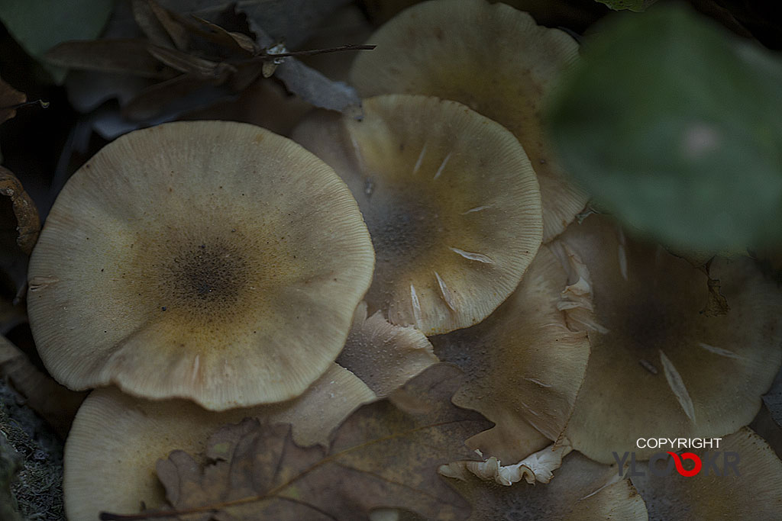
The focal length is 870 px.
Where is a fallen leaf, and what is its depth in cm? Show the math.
Pixel: (110, 57)
Edge pixels: (50, 51), (174, 72)
Size in pixels = √((174 - 50)² + (72 - 51)²) = 126 px
Physical size ≈ 3.4 cm
Depth = focal length · physical size / size in pixels = 870 · 3.4 / 126 = 23.5 cm
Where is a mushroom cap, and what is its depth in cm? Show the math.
Pixel: (198, 266)
Edge pixels: (30, 292), (369, 242)
Size in pixels = √((369 - 30)² + (292 - 242)²) = 343 px
Physical size ≈ 8.0 cm
Depth = focal length · physical size / size in pixels = 870 · 8.0 / 343 = 20.3 cm
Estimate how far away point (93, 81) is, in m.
0.238
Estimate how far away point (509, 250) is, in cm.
21.6
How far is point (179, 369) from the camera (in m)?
0.189
